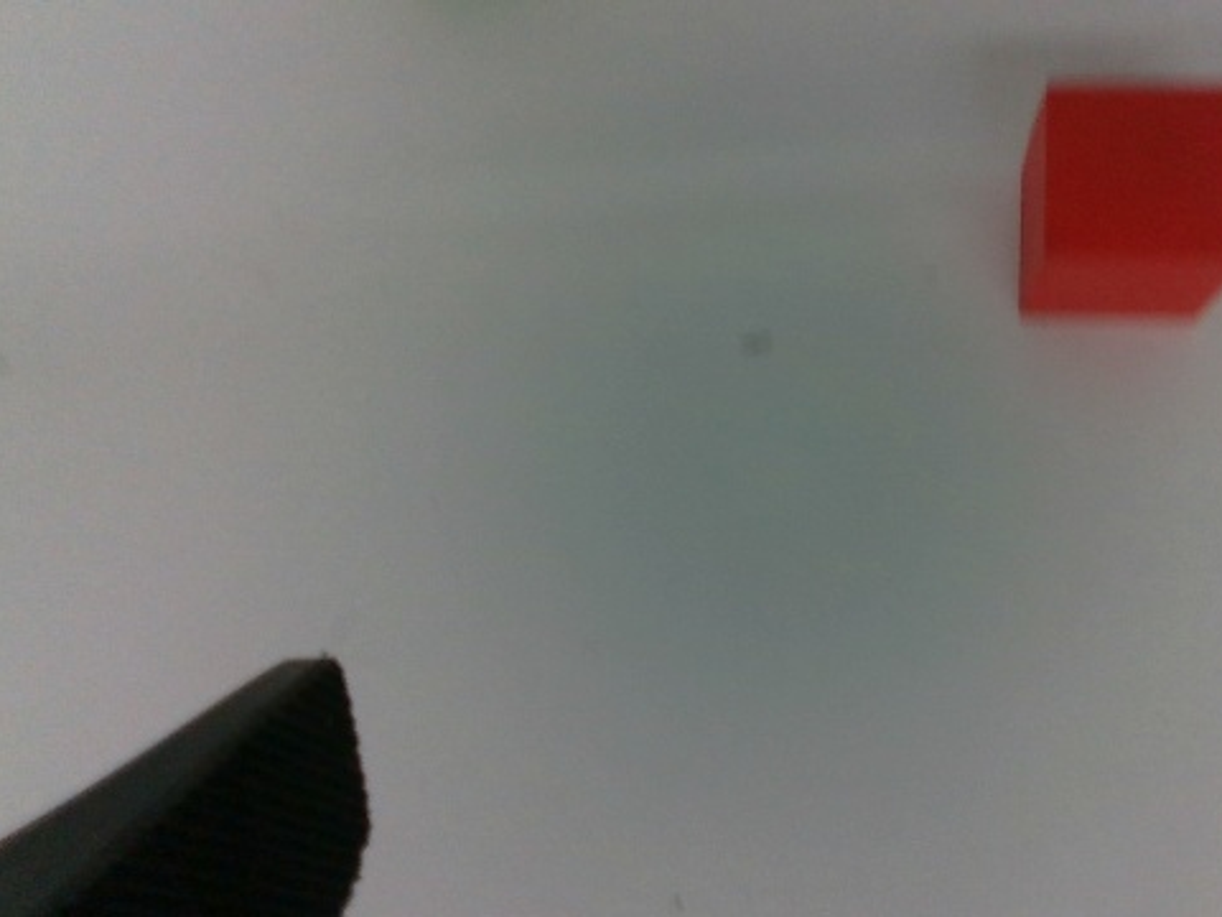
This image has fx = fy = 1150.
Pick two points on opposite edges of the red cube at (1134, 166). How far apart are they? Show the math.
True size ≈ 6.4 cm
Edge pixels: (1132, 316), (1136, 82)
Size in the image = √((1136 - 1132)² + (316 - 82)²) = 234 px
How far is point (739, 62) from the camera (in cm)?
35.8
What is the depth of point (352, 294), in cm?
35.7
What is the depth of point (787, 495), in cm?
33.4
